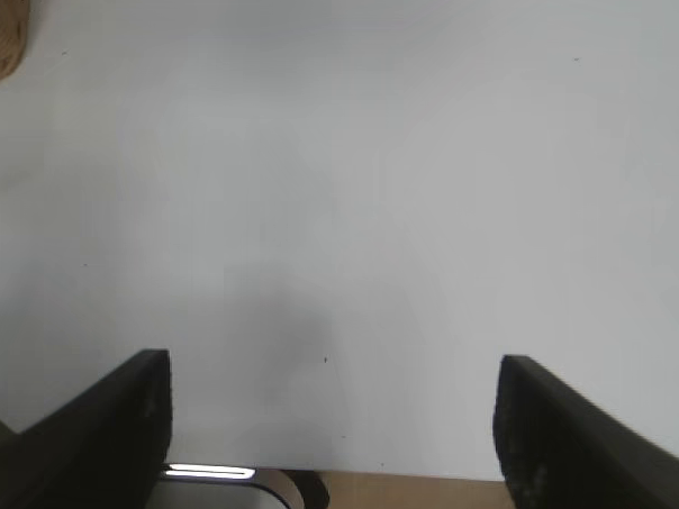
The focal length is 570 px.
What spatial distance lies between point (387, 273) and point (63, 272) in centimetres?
17.5

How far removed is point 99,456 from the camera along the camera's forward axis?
87 mm

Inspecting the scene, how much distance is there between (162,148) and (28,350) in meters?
0.128

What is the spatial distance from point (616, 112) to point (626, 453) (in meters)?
0.298

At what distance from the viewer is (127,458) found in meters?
0.098

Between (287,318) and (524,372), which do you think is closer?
(524,372)

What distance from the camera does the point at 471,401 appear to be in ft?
1.002

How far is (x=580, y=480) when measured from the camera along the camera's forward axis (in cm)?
8.8

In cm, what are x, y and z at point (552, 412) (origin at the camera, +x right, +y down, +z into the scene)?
(3.5, 2.6, 9.6)

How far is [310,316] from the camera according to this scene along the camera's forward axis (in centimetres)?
31.1

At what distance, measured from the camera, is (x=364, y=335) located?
0.310m

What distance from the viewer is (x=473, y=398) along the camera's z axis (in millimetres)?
306

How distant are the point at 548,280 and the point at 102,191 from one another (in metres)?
0.249

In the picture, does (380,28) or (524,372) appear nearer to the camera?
(524,372)

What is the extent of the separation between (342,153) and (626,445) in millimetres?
259

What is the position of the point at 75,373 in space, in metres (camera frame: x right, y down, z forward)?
(-0.138, 0.062, 0.305)

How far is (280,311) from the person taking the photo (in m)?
0.311

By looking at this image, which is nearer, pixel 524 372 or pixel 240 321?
pixel 524 372

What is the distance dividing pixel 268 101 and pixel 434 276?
138mm

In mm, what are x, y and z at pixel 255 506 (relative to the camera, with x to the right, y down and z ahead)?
(-41, 124, 289)

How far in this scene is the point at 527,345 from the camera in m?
0.311
